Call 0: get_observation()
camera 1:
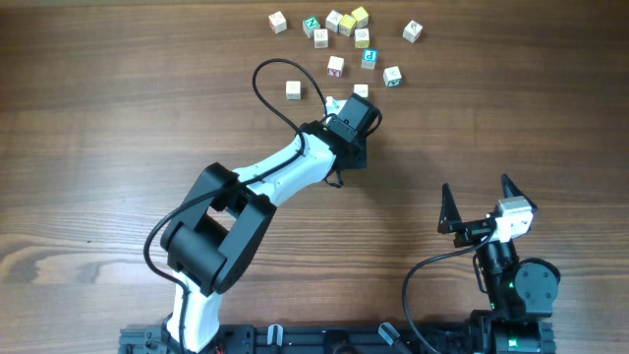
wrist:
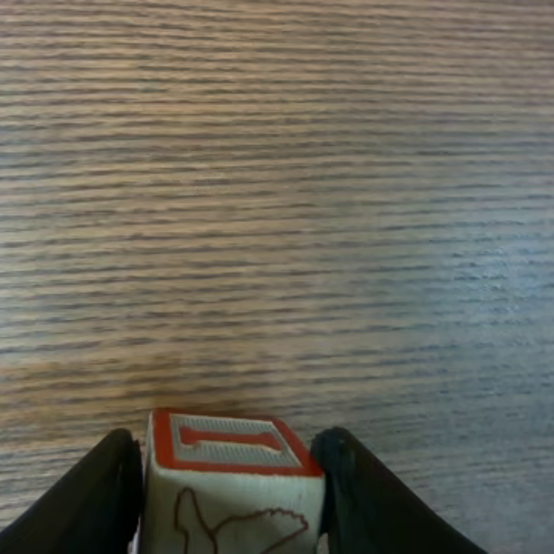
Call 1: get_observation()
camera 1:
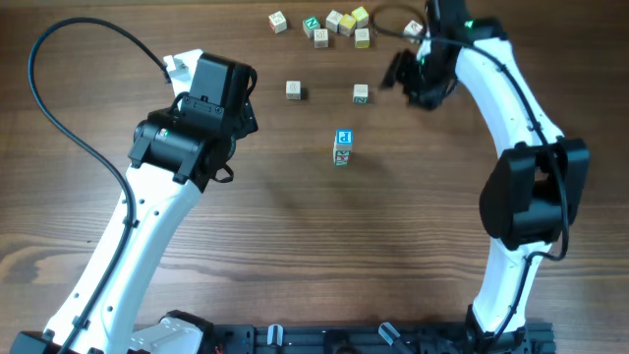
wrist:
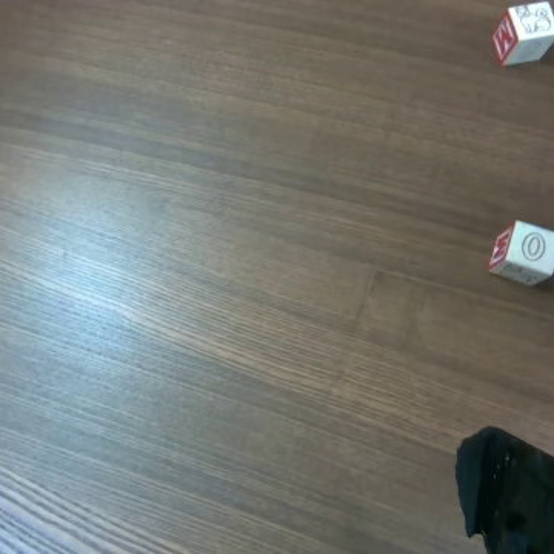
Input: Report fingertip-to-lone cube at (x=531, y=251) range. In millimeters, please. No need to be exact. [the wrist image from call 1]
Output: ~313 mm.
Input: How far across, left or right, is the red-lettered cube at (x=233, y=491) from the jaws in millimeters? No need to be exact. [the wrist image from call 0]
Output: Right 1 mm.
